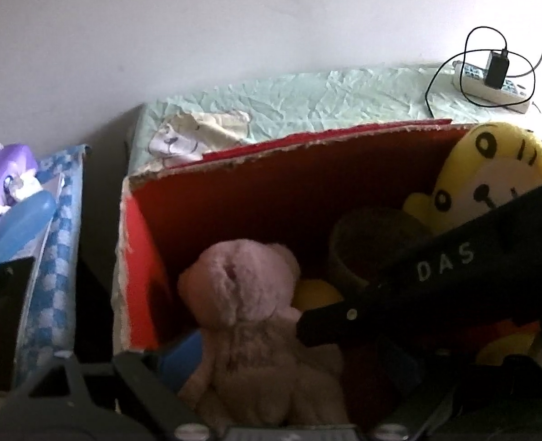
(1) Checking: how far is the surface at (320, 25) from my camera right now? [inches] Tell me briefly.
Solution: Close to 20.9 inches.
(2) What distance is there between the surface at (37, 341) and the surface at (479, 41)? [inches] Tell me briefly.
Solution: Just about 36.9 inches.
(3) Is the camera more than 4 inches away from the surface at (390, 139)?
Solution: yes
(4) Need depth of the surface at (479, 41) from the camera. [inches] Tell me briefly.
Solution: Estimated at 23.2 inches.
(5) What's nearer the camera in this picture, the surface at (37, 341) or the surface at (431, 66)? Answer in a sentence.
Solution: The nearer one is the surface at (37, 341).
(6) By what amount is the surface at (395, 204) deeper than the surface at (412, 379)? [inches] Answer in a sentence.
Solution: It's 6.8 inches farther away.
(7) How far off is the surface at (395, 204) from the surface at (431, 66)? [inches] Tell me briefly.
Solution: 21.0 inches or so.
